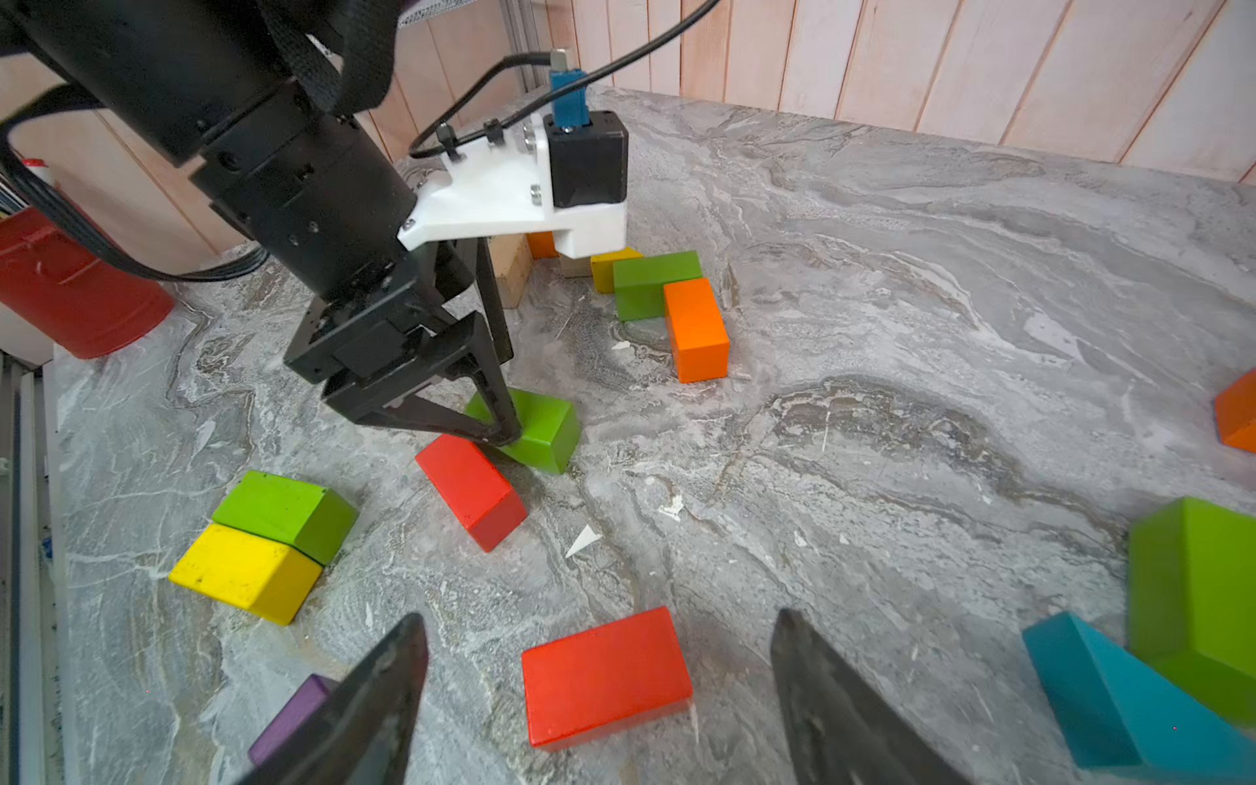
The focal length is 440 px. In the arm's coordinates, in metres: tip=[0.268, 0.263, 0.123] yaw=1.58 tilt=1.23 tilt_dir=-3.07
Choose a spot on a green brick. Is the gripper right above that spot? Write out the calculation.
Green brick: pixel (298, 513)
Where the gripper would land: (642, 711)
Error right in the image ~ -0.173 m
Error up in the image ~ 0.083 m
Image right, in the arm's axes = (cos(yaw), sin(yaw)) = (cos(1.58), sin(1.58)) = (-0.009, 1.000)
Image up, in the arm's axes = (-sin(yaw), cos(yaw)) = (-1.000, -0.009)
Move = error right * image right + error up * image up = -0.173 * (-0.009, 1.000) + 0.083 * (-1.000, -0.009) = (-0.081, -0.174) m
Target = tip + move = (0.268, 0.263) + (-0.081, -0.174) = (0.187, 0.089) m
Length of the move = sqrt((-0.081)**2 + (-0.174)**2) = 0.192 m
Lined up (within 0.02 m)? 0.192 >= 0.02, so no
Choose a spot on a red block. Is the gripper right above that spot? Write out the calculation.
Red block: pixel (604, 680)
Where the gripper would land: (642, 711)
Error right in the image ~ -0.014 m
Error up in the image ~ 0.009 m
Image right, in the arm's axes = (cos(yaw), sin(yaw)) = (cos(1.58), sin(1.58)) = (-0.009, 1.000)
Image up, in the arm's axes = (-sin(yaw), cos(yaw)) = (-1.000, -0.009)
Move = error right * image right + error up * image up = -0.014 * (-0.009, 1.000) + 0.009 * (-1.000, -0.009) = (-0.009, -0.014) m
Target = tip + move = (0.268, 0.263) + (-0.009, -0.014) = (0.259, 0.249) m
Length of the move = sqrt((-0.009)**2 + (-0.014)**2) = 0.017 m
Lined up (within 0.02 m)? 0.017 < 0.02, so yes
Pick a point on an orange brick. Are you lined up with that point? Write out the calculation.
Orange brick: pixel (695, 322)
Where the gripper would land: (642, 711)
Error right in the image ~ 0.043 m
Error up in the image ~ 0.183 m
Image right, in the arm's axes = (cos(yaw), sin(yaw)) = (cos(1.58), sin(1.58)) = (-0.009, 1.000)
Image up, in the arm's axes = (-sin(yaw), cos(yaw)) = (-1.000, -0.009)
Move = error right * image right + error up * image up = 0.043 * (-0.009, 1.000) + 0.183 * (-1.000, -0.009) = (-0.183, 0.041) m
Target = tip + move = (0.268, 0.263) + (-0.183, 0.041) = (0.085, 0.304) m
Length of the move = sqrt((-0.183)**2 + 0.041**2) = 0.188 m
Lined up (within 0.02 m)? 0.188 >= 0.02, so no
